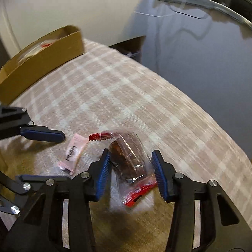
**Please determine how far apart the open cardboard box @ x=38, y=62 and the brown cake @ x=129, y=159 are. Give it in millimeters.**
258 mm

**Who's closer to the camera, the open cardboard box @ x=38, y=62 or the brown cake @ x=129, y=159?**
the brown cake

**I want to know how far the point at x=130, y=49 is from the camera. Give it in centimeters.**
65.2 cm

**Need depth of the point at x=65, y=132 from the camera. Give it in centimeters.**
14.7 cm

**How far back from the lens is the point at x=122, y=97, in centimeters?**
16.7 cm

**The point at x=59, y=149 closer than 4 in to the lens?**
no

